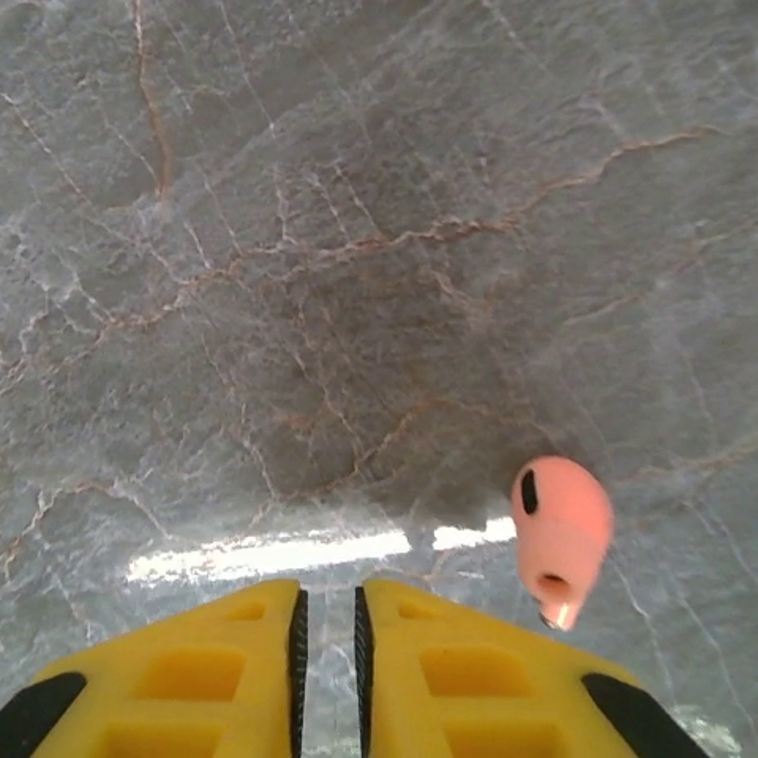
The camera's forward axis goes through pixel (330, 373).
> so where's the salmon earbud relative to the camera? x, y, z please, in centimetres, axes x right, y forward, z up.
(3.4, 9.2, -2.4)
